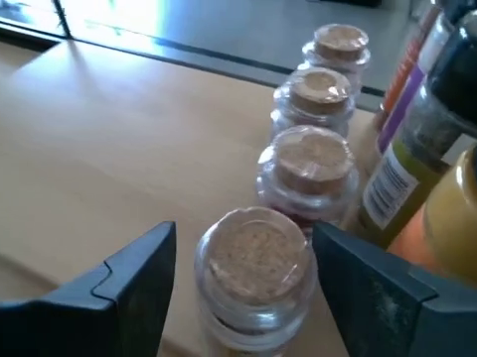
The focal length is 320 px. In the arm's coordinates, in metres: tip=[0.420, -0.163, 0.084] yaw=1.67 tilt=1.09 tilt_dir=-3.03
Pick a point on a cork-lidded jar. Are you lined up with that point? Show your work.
Cork-lidded jar: at (256, 260)
Where the gripper would land, going straight down: (246, 233)
Gap right in the picture ≈ 0.001 m
Gap up in the picture ≈ -0.015 m
Picture right, in the arm's axes = (cos(yaw), sin(yaw)) = (cos(1.67), sin(1.67)) = (-0.099, 0.995)
Picture up, in the arm's axes = (-sin(yaw), cos(yaw)) = (-0.995, -0.099)
Move = gap right × picture right + gap up × picture up = 0.001 × (-0.099, 0.995) + (-0.015) × (-0.995, -0.099) = (0.015, 0.002) m
Goal = tip + move = (0.420, -0.163) + (0.015, 0.002) = (0.435, -0.161) m
Distance to move = √(0.015² + 0.002²) = 0.015 m
Lined up (within 0.02 m)? 0.015 < 0.02, so yes
